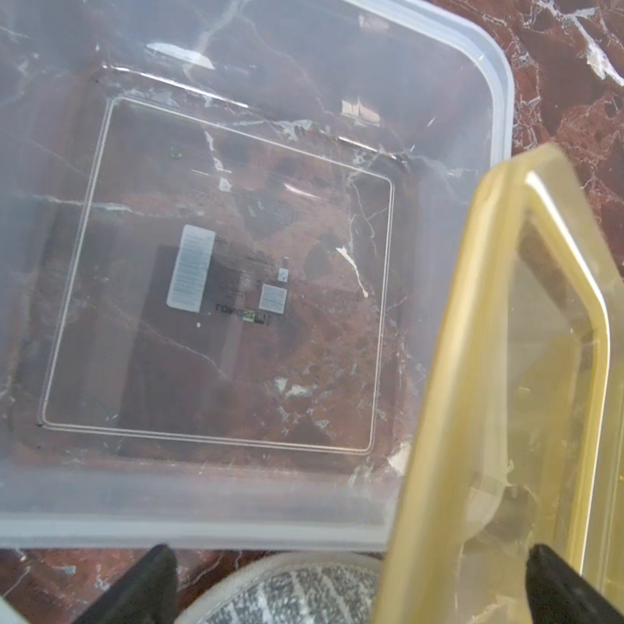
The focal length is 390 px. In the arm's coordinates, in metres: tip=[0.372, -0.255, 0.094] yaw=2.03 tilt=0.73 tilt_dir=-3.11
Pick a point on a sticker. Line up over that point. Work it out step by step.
Sticker: pixel (196, 248)
Spot straight below the gripper: (354, 567)
Error right in the picture ~ -0.045 m
Error up in the picture ~ 0.104 m
Picture right, in the arm's axes = (cos(yaw), sin(yaw)) = (cos(2.03), sin(2.03)) = (-0.443, 0.896)
Picture up, in the arm's axes = (-sin(yaw), cos(yaw)) = (-0.896, -0.443)
Move = error right * picture right + error up * picture up = -0.045 * (-0.443, 0.896) + 0.104 * (-0.896, -0.443) = (-0.073, -0.086) m
Goal = tip + move = (0.372, -0.255) + (-0.073, -0.086) = (0.299, -0.341) m
Distance to move = sqrt((-0.073)**2 + (-0.086)**2) = 0.113 m
Lined up before the move (within 0.02 m)? 0.113 >= 0.02, so no
